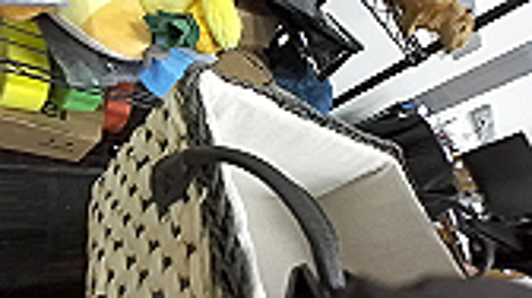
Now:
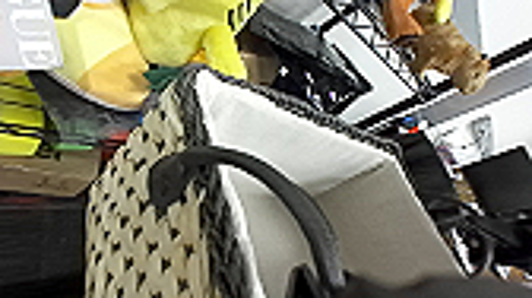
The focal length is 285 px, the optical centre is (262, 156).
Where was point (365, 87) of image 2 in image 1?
[357, 46]
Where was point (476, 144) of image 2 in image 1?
[476, 134]
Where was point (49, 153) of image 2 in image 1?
[55, 112]
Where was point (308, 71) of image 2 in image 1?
[302, 30]
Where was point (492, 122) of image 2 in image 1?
[492, 109]
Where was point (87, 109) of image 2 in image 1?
[91, 56]
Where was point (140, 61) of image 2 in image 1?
[140, 11]
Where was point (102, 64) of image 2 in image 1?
[105, 10]
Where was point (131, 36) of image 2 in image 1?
out of view
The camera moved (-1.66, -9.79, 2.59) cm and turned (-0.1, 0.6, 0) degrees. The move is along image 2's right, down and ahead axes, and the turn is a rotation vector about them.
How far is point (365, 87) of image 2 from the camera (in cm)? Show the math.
Same point in image 1: (357, 46)
Lens distortion: small
Corrected for the turn = (357, 46) rotated by (0.1, -0.6, 0) degrees = (354, 46)
Shift in y = 46 - 87 = -41 px
Pixels from centre = 46 - 156 = -110 px
Depth = (focal length * move down - pixels from centre * move ahead) / shift = (285 * (-9.79) - (-110) * 2.59) / (-41) = (-2790.15 - (-284.9)) / (-41) = -2505.25 / (-41) = 61.1 cm
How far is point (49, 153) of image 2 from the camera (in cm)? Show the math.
Same point in image 1: (55, 112)
Lens distortion: small
Corrected for the turn = (55, 112) rotated by (0.1, -0.6, 0) degrees = (50, 111)
Shift in y = 111 - 153 = -42 px
Pixels from centre = 111 - 156 = -45 px
Depth = (focal length * move down - pixels from centre * move ahead) / shift = (285 * (-9.79) - (-45) * 2.59) / (-42) = (-2790.15 - (-116.55)) / (-42) = -2673.6 / (-42) = 63.7 cm
